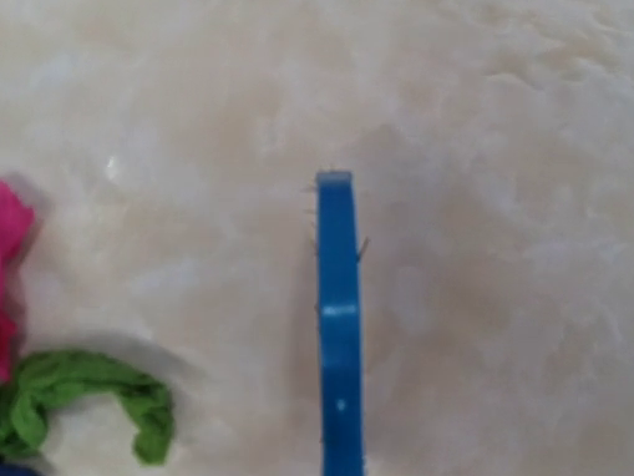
Operator: The spot at (148, 418) and the spot at (254, 221): which one is nearer to the camera?
Robot: the spot at (148, 418)
Operator: What's the camera's distance to the spot at (543, 170)?
Robot: 25.2 centimetres
Operator: What's the range from the camera to the spot at (481, 181)?
Robot: 24.4 centimetres
Operator: Please tell me the depth of the spot at (353, 5) as seen from the camera.
Robot: 24.2 centimetres
Operator: Please give distance of the spot at (254, 221) from the spot at (596, 173).
Robot: 14.8 centimetres
